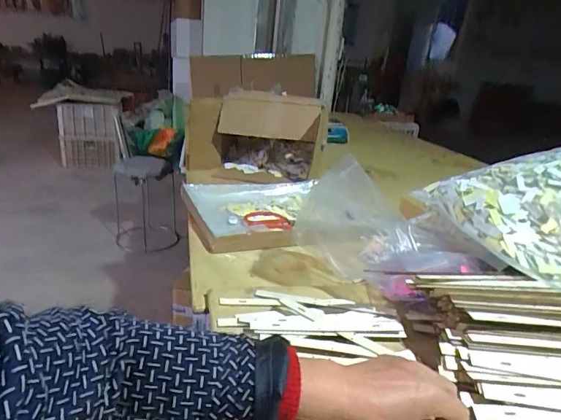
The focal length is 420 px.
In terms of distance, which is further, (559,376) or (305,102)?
(305,102)

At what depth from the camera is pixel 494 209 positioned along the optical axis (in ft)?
1.982

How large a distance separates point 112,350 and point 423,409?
0.271 metres

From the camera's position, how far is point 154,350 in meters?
0.338

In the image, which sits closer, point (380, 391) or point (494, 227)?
point (380, 391)

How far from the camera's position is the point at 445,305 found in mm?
536

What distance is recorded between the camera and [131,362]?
0.332 meters

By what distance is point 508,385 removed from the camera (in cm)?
43.8

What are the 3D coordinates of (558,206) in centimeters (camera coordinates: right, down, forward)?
(36.9, -0.4, 58.6)

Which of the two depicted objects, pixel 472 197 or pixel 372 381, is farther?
pixel 472 197

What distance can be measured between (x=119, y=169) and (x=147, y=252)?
1.427 feet

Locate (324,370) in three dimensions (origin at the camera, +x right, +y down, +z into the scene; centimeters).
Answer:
(3.9, 14.5, 38.1)

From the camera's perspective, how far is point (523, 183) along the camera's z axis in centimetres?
62.6

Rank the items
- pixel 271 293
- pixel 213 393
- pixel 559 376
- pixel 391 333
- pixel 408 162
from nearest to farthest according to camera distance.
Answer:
pixel 213 393 → pixel 559 376 → pixel 391 333 → pixel 271 293 → pixel 408 162

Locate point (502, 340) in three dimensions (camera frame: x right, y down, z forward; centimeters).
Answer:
(23.9, 14.1, 47.1)

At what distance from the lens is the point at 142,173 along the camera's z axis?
193.0 cm

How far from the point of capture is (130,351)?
0.333 m

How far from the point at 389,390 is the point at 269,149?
1019 mm

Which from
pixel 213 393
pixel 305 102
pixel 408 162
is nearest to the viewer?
pixel 213 393

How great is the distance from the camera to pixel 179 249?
2.130 m

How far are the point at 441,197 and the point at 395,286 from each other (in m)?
0.178

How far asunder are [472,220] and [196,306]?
41.7cm

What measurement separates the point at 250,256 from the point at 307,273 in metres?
0.111
